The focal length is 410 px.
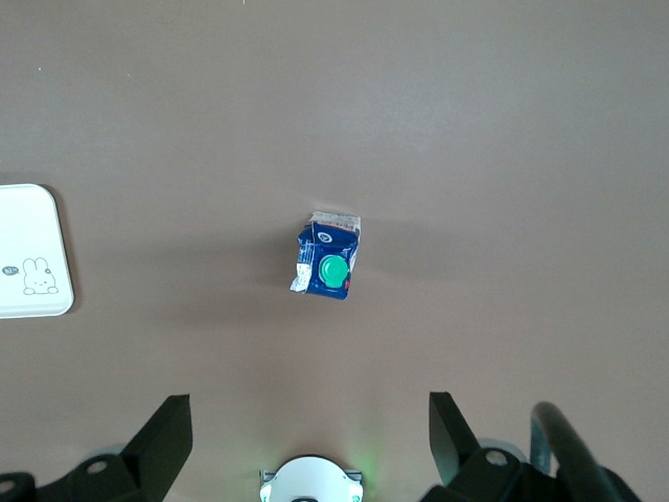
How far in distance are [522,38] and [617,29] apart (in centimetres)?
13.3

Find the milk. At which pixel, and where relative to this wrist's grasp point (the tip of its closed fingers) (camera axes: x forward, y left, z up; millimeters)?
(329,256), offset (284, -3, 55)

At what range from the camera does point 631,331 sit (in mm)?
664

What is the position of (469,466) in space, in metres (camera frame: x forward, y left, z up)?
(0.107, -0.035, -0.057)

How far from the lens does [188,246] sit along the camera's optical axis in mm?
655

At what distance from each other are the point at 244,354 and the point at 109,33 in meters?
0.537

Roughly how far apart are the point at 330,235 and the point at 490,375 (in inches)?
16.44

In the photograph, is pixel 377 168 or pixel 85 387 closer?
pixel 377 168

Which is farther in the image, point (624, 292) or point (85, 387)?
point (85, 387)

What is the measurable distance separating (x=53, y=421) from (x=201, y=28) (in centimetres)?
72.5

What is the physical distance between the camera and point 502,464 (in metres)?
0.103

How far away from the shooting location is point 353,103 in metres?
0.603

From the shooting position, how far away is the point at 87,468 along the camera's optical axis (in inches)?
4.00

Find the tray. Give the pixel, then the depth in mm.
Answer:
(32,251), 660 mm

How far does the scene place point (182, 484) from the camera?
75.1cm

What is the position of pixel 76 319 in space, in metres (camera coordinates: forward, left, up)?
(0.687, 0.446, -0.115)

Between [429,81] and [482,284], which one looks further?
[482,284]

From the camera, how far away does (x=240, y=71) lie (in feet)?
1.961

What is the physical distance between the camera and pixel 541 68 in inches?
23.02
